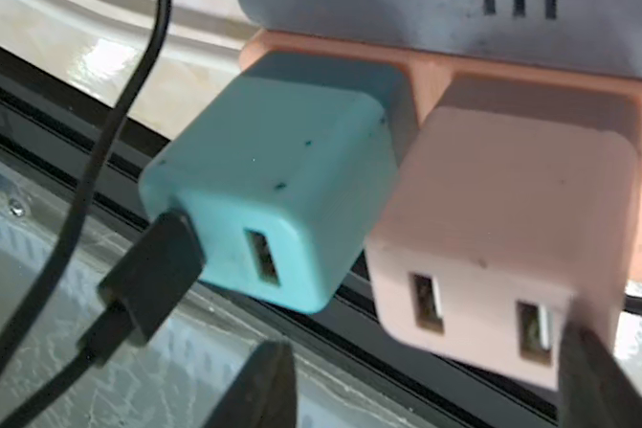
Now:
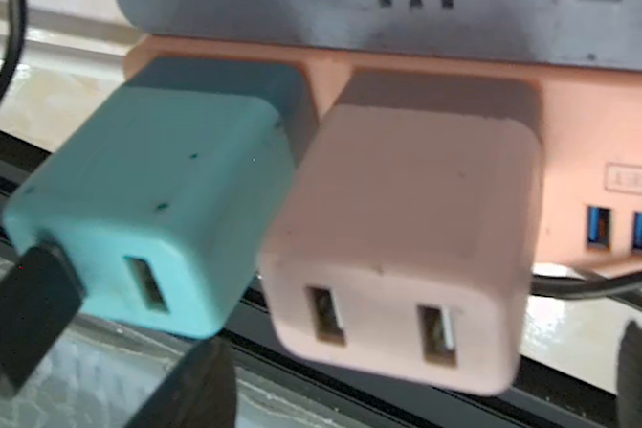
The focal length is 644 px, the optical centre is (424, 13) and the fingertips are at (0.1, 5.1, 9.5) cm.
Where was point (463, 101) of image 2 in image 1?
[562, 110]
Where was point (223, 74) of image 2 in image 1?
[332, 70]
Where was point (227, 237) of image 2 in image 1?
[333, 223]
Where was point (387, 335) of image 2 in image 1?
[484, 328]
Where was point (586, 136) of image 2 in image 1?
out of view
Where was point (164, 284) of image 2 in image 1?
[277, 259]
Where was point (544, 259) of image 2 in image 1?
[636, 276]
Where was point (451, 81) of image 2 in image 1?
[550, 91]
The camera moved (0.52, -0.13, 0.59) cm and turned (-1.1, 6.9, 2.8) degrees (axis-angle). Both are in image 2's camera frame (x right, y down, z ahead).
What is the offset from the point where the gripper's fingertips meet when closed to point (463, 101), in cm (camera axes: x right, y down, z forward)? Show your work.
Same point in image 1: (562, 110)
Lens distortion: small
Corrected for the turn = (562, 110) rotated by (1.1, -6.9, -2.8) degrees = (486, 91)
Disparity in x = 486 - 463 = 23 px
Pixels from centre = 486 - 424 = 62 px
Depth = (focal length * move right - pixels from centre * move ahead) / disparity = (644 * 0.52 - 62 * 0.59) / 23 = (334.88 - 36.58) / 23 = 298.3 / 23 = 13.0 cm
Right of the camera ~ 0.8 cm
Down from the camera ~ 1.6 cm
Offset = (right, down, depth) - fingertips = (0.8, 1.6, 13.0) - (0.1, 5.1, 9.5) = (0.7, -3.5, 3.5) cm
Would closing now pinch that exact spot? no
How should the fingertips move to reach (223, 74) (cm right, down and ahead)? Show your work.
Same point in image 1: (332, 70)
Lens distortion: small
Corrected for the turn = (332, 70) rotated by (1.1, -6.9, -2.8) degrees = (254, 65)
Disparity in x = 254 - 223 = 31 px
Pixels from centre = 254 - 424 = -170 px
Depth = (focal length * move right - pixels from centre * move ahead) / disparity = (644 * 0.52 - (-170) * 0.59) / 31 = (334.88 - (-100.3)) / 31 = 435.18 / 31 = 14.0 cm
Right of the camera = (x - centre x) * depth / focal length = (223 - 424) * 14.0 / 644 = -4.4 cm
Down from the camera = (y - centre y) * depth / focal length = (74 - 13) * 14.0 / 644 = 1.3 cm
Offset = (right, down, depth) - fingertips = (-4.4, 1.3, 14.0) - (0.1, 5.1, 9.5) = (-4.5, -3.8, 4.5) cm
Would closing now pinch that exact spot? no
